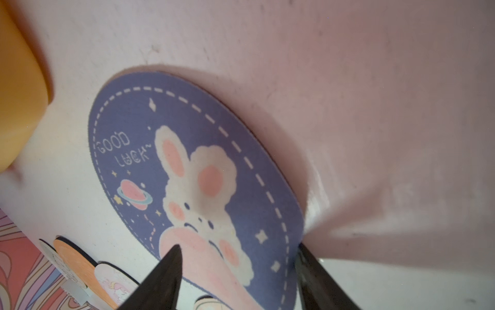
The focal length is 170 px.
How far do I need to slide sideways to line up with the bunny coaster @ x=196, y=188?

I'd say 2.7 centimeters to the left.

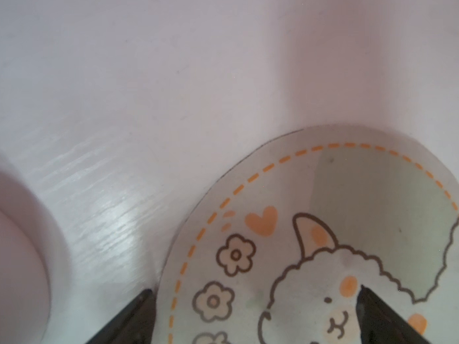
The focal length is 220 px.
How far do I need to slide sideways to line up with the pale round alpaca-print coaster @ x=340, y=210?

I'd say 4.1 centimeters to the right.

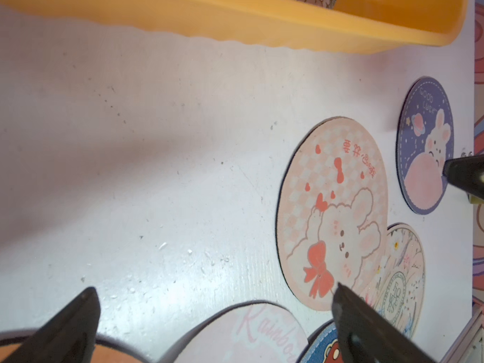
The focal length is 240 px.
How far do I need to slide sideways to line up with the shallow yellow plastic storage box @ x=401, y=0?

I'd say 17.8 centimeters to the right.

